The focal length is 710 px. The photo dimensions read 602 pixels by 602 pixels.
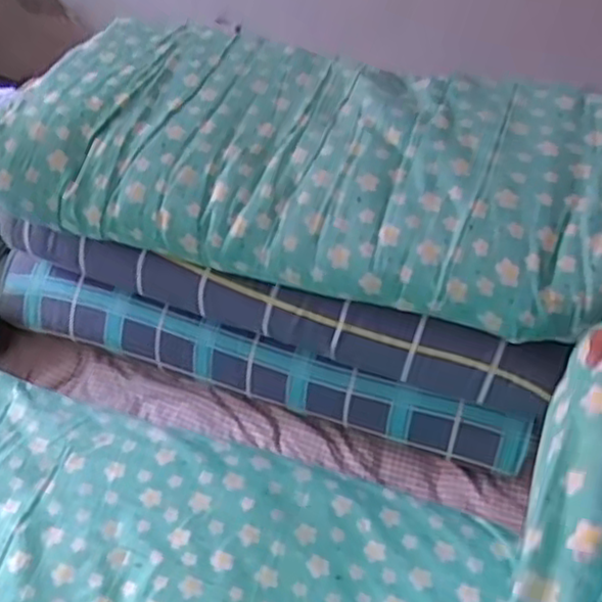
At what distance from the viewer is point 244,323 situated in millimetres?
1040

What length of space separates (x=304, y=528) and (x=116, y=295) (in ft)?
1.482

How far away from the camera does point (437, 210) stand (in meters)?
0.869

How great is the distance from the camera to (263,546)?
981 mm

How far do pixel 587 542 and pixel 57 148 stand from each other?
78.6 centimetres

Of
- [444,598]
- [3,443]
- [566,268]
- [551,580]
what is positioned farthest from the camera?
[3,443]

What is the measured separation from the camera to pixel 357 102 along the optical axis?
1.001 metres

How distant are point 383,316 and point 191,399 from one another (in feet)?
1.348

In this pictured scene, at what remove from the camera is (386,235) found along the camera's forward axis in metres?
0.871

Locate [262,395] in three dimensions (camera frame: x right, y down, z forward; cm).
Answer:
(-6.1, 14.6, 112.5)

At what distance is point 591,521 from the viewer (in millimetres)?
502

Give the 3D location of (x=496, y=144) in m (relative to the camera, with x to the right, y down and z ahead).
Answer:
(0.255, -0.204, 0.919)

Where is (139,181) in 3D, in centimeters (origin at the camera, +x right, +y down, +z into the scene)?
(-21.7, -16.1, 94.7)

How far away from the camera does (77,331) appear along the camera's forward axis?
1.164 metres

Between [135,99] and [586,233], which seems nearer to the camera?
[586,233]

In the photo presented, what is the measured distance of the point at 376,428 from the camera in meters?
1.069

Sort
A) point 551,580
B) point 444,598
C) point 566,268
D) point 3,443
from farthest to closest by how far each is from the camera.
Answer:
1. point 3,443
2. point 444,598
3. point 566,268
4. point 551,580

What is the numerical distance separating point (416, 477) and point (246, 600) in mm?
314

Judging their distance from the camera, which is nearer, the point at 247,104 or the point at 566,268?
the point at 566,268

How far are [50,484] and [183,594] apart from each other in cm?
26.1

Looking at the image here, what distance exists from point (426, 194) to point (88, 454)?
0.621 m

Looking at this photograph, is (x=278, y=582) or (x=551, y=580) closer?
(x=551, y=580)

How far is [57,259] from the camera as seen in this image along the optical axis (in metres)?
1.105
